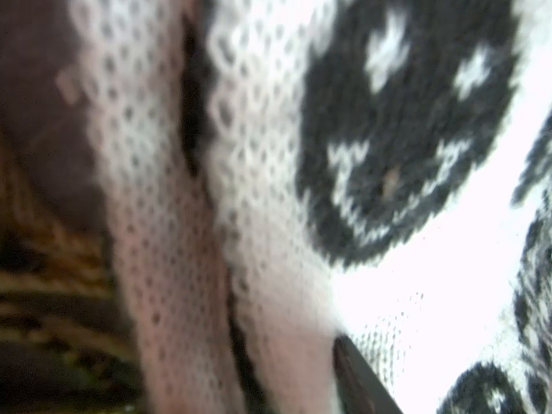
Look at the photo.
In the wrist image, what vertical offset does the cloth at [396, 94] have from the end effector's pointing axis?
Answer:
Up by 7.8 centimeters
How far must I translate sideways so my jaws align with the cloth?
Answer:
Right by 2.7 centimeters
